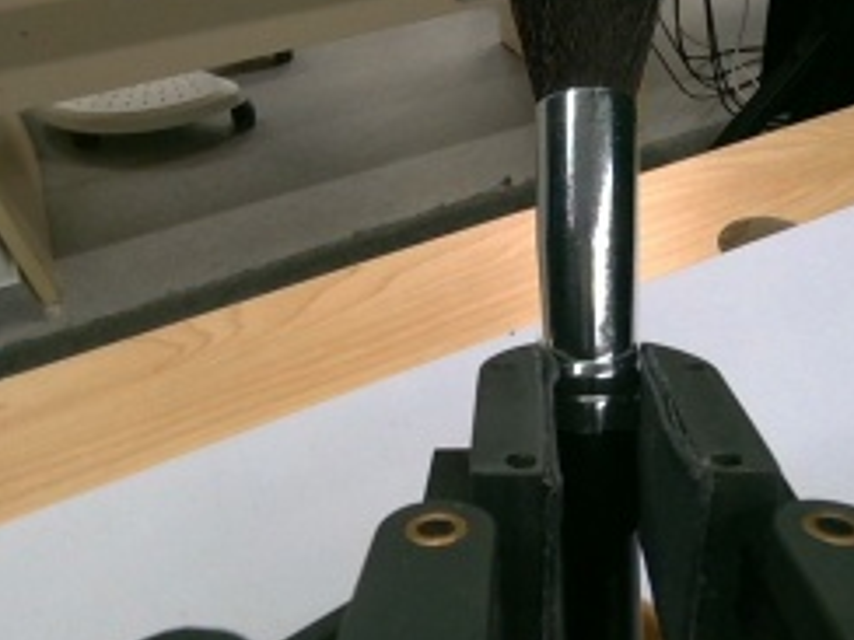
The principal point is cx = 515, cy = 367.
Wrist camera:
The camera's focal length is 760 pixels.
Estimate the offset from the camera to the silver ferrule in centimetres, expressed along x right, y down, z forward.

(0.8, -2.9, 8.7)

